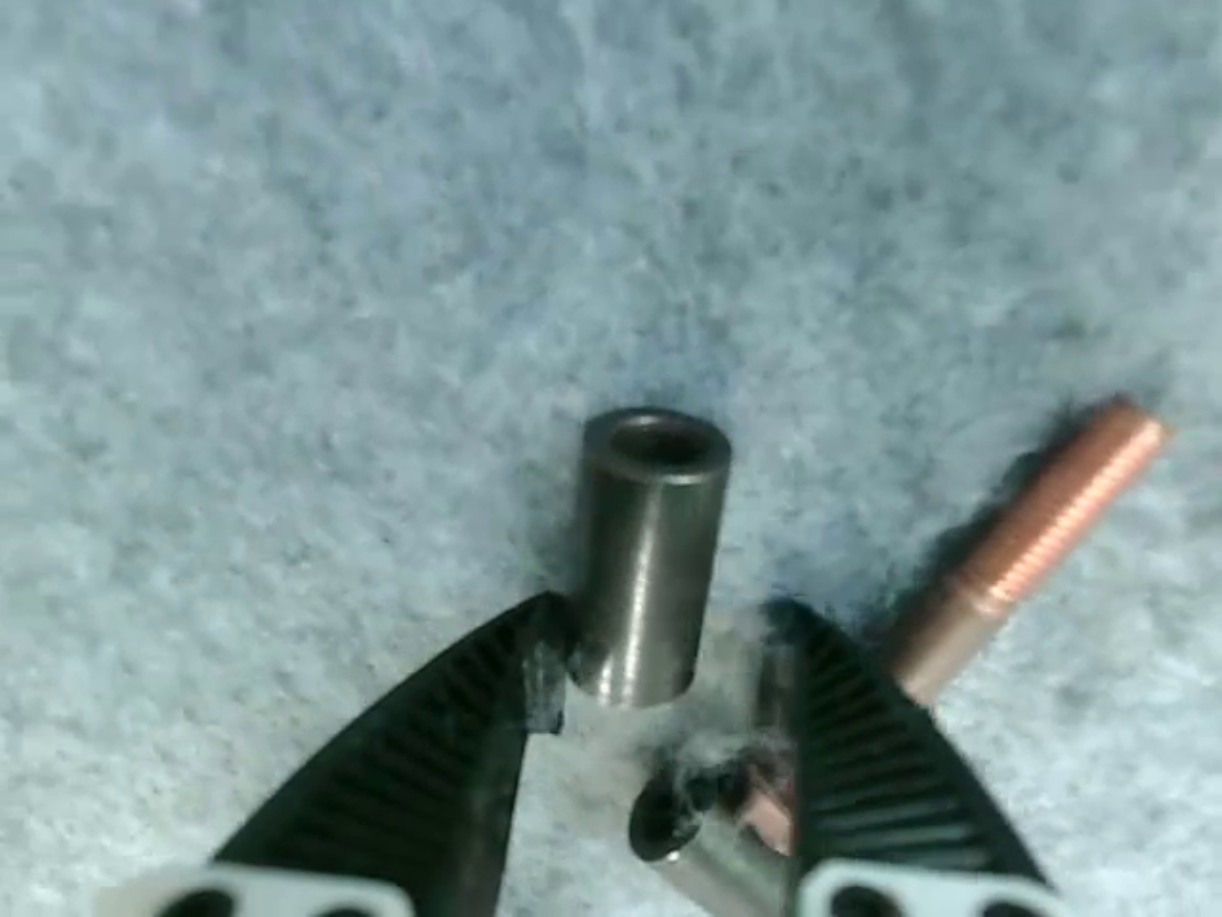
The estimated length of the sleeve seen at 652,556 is 38 mm.
